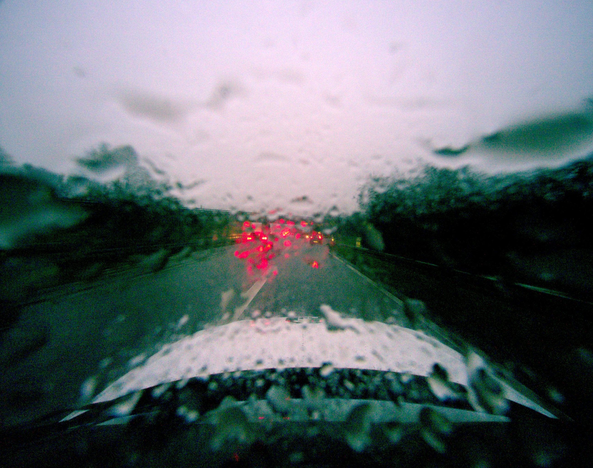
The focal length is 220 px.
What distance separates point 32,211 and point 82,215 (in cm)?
578

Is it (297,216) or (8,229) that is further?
(297,216)

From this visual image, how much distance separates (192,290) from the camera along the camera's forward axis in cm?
592

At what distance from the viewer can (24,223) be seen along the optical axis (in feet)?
111

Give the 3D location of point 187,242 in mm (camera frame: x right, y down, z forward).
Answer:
(-10072, 868, 19840)

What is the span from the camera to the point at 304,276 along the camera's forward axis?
7.55 metres

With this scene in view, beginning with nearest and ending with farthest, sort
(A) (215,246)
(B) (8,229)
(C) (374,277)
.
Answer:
(C) (374,277), (A) (215,246), (B) (8,229)

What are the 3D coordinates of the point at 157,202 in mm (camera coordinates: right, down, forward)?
(-27890, -5858, 43285)

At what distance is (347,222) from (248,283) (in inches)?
316

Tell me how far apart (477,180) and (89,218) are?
55093 mm

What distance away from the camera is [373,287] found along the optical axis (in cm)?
642

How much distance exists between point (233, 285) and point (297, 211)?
227ft

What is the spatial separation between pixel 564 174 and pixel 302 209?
2257 inches

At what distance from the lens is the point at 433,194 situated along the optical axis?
2484cm

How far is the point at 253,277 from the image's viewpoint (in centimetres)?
759

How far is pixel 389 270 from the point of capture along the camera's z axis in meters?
8.50

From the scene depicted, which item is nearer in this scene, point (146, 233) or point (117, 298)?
point (117, 298)

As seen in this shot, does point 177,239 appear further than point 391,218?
No

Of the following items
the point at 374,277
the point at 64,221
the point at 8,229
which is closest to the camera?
the point at 374,277

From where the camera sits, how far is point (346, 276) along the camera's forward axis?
7606mm

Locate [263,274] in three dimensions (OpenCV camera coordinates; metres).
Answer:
(-1.38, 1.53, 8.20)

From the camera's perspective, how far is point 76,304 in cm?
477

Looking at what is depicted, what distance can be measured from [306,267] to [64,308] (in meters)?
71.0
